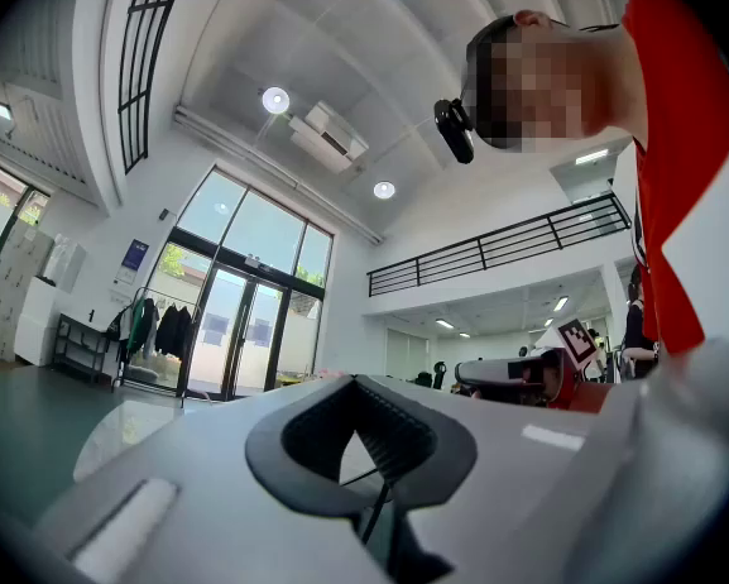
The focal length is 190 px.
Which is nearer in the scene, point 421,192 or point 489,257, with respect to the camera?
point 489,257

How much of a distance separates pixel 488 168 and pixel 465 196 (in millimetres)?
1029

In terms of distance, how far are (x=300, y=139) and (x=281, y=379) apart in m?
5.031

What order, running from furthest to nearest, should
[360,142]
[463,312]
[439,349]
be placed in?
1. [439,349]
2. [463,312]
3. [360,142]

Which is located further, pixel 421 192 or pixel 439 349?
pixel 439 349

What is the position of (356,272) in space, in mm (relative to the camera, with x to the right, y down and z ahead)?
(-213, -555, 5333)

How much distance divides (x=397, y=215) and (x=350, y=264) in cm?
220.1

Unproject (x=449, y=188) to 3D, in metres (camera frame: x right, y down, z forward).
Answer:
(2.344, -2.796, 4.590)

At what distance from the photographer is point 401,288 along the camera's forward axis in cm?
476.0

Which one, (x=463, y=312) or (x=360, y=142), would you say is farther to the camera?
(x=463, y=312)

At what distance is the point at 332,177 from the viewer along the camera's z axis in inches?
180.20

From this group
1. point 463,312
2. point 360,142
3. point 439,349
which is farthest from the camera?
point 439,349

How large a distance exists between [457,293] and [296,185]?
14.397 ft

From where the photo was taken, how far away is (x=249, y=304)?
10.864ft

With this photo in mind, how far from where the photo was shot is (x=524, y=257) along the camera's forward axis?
3066mm

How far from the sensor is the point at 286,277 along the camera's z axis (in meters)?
3.927

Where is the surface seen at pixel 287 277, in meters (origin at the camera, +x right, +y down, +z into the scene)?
(-1.676, -0.311, 3.941)

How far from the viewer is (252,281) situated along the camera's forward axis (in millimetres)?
3419

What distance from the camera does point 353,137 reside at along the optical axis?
3292 mm

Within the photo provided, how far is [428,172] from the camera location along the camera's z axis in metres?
4.575

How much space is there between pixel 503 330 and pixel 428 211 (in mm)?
4839

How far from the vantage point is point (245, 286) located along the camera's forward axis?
3.305 metres

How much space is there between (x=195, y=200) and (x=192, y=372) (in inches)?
122.59
